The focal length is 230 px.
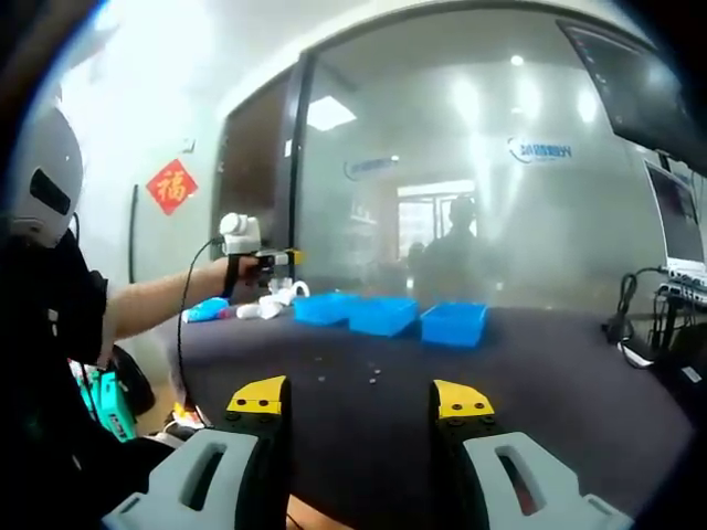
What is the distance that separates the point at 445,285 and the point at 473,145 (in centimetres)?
49.9

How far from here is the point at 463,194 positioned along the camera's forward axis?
2.273 feet

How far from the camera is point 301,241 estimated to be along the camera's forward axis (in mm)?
1072

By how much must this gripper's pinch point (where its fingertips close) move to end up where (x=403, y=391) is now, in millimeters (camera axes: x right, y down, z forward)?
(37, 91, 129)

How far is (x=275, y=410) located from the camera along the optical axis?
0.068 m

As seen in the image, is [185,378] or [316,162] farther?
[316,162]

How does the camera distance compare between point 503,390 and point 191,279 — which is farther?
point 191,279

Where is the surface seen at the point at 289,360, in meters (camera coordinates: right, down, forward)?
(-0.122, 0.146, 0.350)

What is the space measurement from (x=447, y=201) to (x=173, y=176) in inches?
71.52

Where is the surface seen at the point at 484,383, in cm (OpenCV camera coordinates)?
(15.4, 14.5, 24.8)

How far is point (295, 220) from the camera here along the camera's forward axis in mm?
1066

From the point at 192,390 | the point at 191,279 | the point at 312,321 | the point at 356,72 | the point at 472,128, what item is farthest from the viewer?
the point at 356,72

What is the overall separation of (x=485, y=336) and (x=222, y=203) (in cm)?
185.2

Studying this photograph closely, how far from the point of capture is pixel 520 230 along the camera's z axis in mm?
607

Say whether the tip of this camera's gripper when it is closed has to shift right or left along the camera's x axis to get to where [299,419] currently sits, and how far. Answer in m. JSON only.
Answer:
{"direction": "left", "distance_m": 0.079}

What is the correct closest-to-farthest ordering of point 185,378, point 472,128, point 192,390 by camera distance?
point 192,390 < point 185,378 < point 472,128

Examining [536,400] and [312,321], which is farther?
[312,321]

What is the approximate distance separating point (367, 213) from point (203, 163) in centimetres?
150.5

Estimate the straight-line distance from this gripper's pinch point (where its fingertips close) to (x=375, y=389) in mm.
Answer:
167

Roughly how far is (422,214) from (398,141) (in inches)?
12.11

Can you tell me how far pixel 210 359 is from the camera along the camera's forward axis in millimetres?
317

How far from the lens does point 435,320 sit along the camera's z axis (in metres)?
0.414

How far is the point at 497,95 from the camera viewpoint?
0.564m

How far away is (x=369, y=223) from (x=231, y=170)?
1.305m

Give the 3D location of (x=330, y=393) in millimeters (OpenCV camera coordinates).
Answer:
(-41, 150, 257)

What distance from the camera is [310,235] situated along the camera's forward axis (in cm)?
103.9

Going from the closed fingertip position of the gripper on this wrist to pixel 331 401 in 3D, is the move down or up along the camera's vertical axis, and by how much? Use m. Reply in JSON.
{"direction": "down", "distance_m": 0.095}
